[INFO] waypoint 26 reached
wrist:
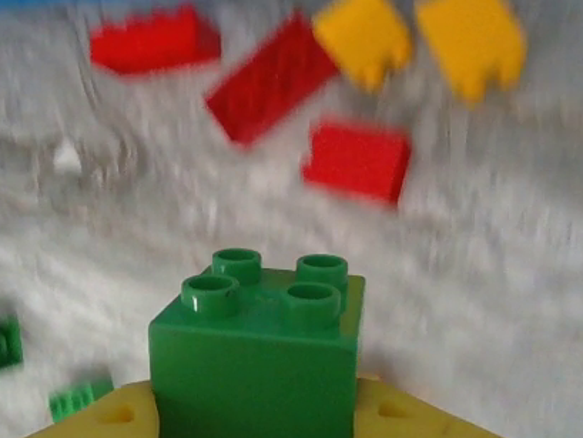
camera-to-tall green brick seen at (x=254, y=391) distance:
8.1 cm
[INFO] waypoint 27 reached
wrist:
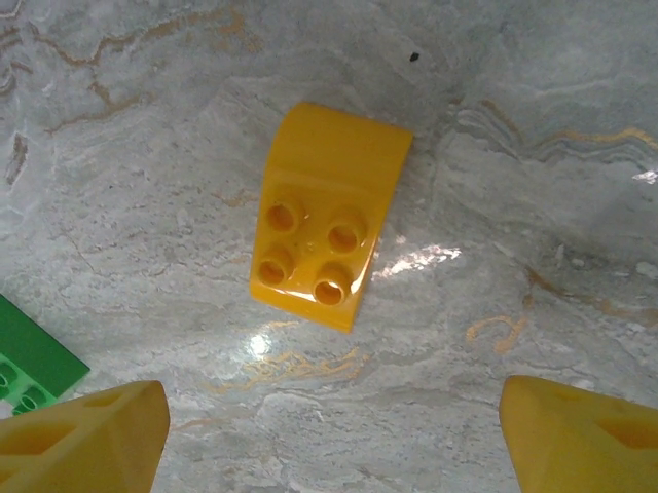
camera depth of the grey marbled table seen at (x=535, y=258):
10.7 cm
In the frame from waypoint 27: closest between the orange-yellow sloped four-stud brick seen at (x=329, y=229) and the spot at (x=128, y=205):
The orange-yellow sloped four-stud brick seen at (x=329, y=229)
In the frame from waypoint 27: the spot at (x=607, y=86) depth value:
8.7 cm
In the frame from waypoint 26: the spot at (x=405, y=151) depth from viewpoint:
25.1 cm
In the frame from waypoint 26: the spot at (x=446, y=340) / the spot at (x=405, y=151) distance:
8.8 cm
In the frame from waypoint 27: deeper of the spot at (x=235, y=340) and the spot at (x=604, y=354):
The spot at (x=235, y=340)
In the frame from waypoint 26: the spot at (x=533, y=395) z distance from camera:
24.9 cm
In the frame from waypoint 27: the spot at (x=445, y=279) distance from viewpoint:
11.8 cm
